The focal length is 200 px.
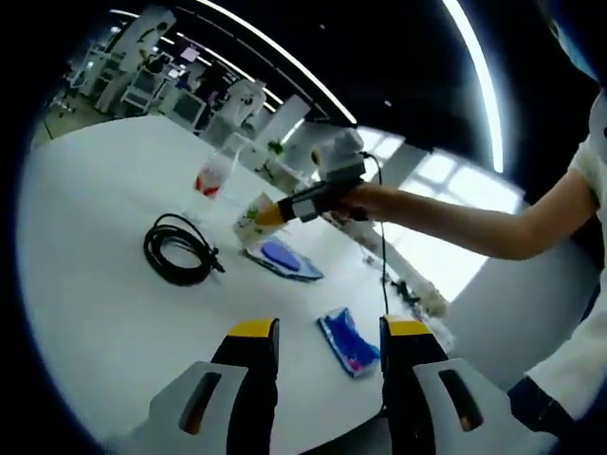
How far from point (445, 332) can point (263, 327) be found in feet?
4.93

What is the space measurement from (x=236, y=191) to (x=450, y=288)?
7.791 feet

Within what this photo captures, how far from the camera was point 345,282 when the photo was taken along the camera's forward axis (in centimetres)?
65.5

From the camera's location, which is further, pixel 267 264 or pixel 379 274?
pixel 379 274

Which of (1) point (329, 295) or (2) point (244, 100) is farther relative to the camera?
(2) point (244, 100)

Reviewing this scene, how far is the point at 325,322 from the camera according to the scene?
35.4cm

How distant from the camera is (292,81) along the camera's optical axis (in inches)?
155.98

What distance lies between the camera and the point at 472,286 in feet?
5.89

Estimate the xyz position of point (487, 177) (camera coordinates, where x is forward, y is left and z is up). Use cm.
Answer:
(201.2, -225.6, 77.7)

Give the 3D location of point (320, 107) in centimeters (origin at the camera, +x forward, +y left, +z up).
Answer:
(479.1, 11.5, 350.4)

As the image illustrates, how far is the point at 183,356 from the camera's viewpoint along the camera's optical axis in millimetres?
129

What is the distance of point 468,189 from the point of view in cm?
220.3

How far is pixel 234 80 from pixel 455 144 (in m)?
3.65

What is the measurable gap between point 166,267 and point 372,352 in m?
0.34

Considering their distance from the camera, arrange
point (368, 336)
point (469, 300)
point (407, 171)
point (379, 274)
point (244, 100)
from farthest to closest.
point (407, 171), point (244, 100), point (469, 300), point (379, 274), point (368, 336)

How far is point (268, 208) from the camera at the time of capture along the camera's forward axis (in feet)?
0.97

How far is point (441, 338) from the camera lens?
92.0 centimetres
